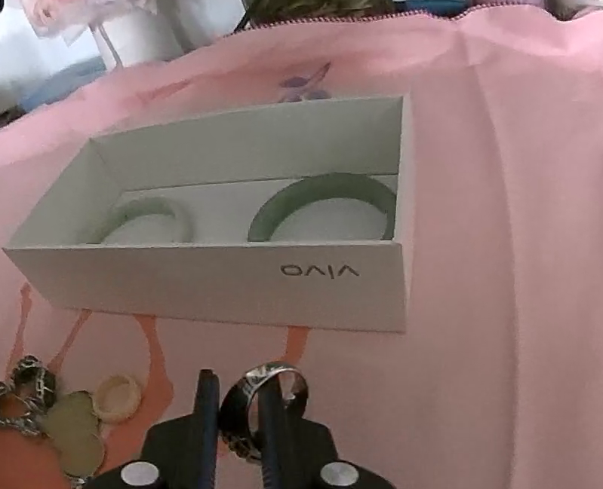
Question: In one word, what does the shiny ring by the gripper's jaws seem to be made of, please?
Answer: Metal

Question: Is the pink cloth at pixel (579, 305) more remote from the camera than point (143, 192)? (yes/no)
Answer: no

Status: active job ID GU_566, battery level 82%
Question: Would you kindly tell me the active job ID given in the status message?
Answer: GU_566

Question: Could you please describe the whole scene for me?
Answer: An open white box holding two green bangle-like rings sits on a pink cloth with some orange-red markings. In front of it, a dark gripper is around a silver ring, and a few small items, including a chain-like piece and a small beige ring, lie to the left. Some blurry items are visible along the far edge of the cloth.

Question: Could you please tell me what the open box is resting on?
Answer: A pink cloth

